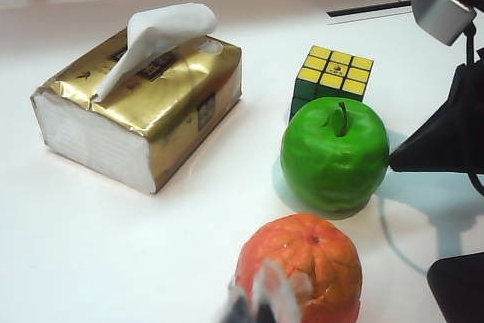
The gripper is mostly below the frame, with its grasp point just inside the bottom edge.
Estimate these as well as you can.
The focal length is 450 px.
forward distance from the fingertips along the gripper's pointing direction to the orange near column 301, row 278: 97 mm
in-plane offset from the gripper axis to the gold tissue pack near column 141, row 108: 98 mm left and 56 mm down
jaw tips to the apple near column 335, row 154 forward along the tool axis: 189 mm
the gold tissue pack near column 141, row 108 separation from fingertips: 245 mm
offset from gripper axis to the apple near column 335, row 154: 34 mm right and 75 mm down
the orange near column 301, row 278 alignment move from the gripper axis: 12 mm right and 91 mm down
